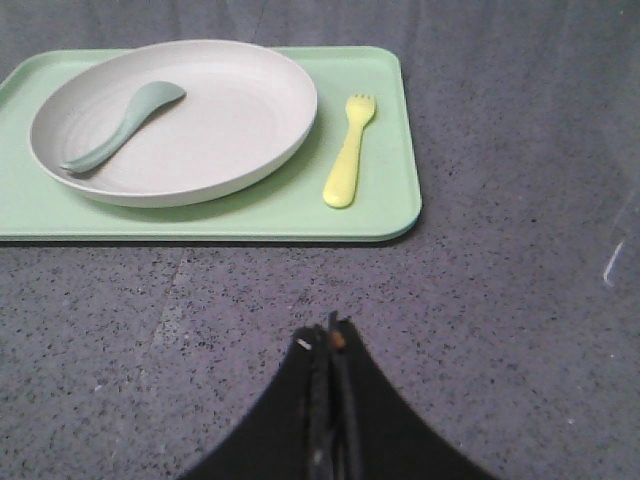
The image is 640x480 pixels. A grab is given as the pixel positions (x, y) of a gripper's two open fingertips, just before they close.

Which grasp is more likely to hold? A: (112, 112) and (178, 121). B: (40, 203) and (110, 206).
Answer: A

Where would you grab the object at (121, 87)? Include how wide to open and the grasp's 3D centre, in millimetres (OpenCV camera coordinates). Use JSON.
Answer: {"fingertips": [[26, 161], [141, 138]], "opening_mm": 88, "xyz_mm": [-187, -64, 400]}

